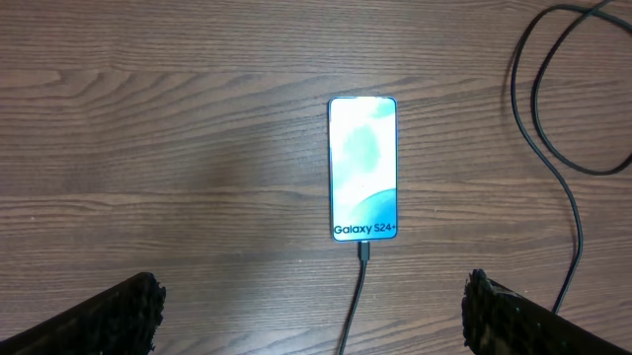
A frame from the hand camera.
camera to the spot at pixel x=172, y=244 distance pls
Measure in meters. 0.338 m.
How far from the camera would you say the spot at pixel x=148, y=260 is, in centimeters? 33.6 cm.
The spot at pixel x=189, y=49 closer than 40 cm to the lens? Yes.
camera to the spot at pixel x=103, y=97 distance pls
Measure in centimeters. 32.0 cm.
